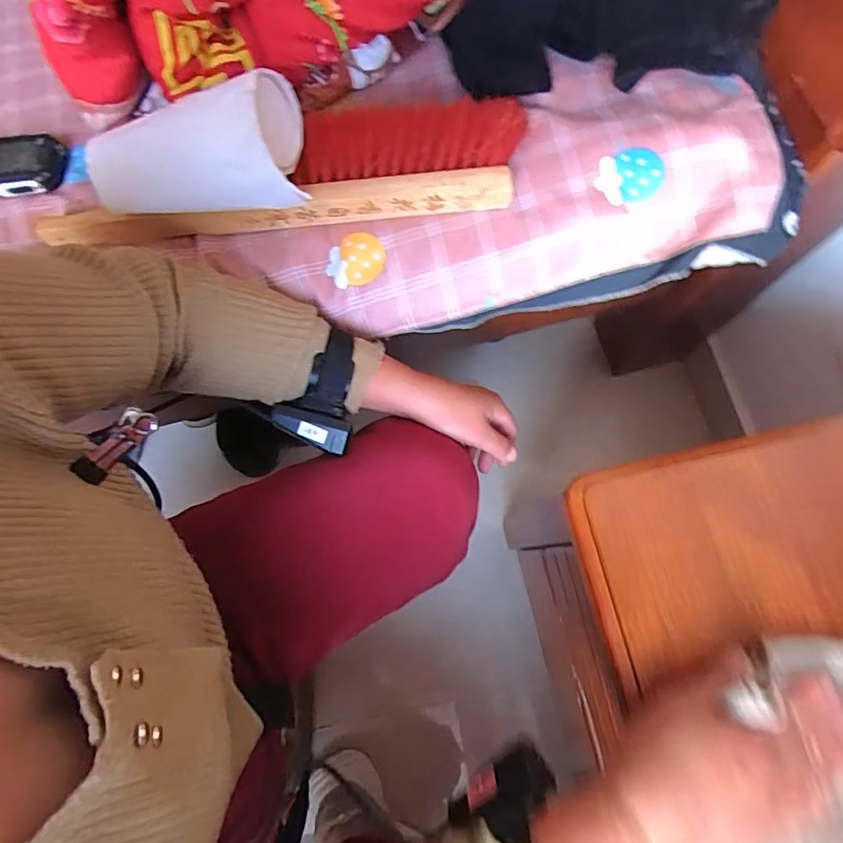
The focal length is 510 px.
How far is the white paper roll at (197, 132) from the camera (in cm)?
38.1
